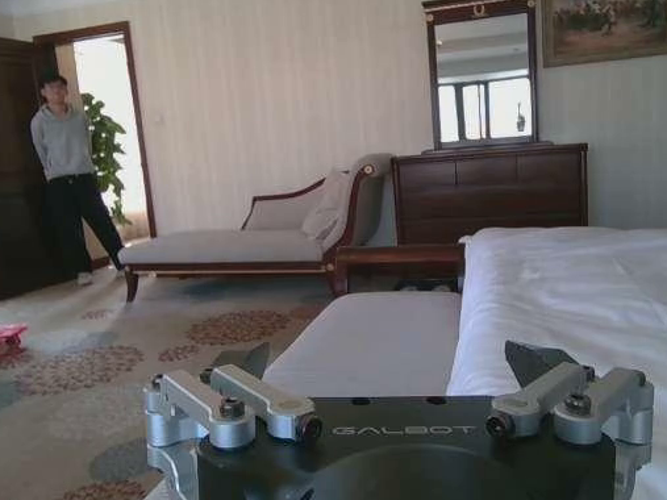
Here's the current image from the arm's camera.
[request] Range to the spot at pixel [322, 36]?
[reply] approximately 3.69 m
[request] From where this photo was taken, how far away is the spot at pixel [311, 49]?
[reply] approximately 3.74 m
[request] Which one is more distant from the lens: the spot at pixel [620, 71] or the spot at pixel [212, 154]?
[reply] the spot at pixel [212, 154]
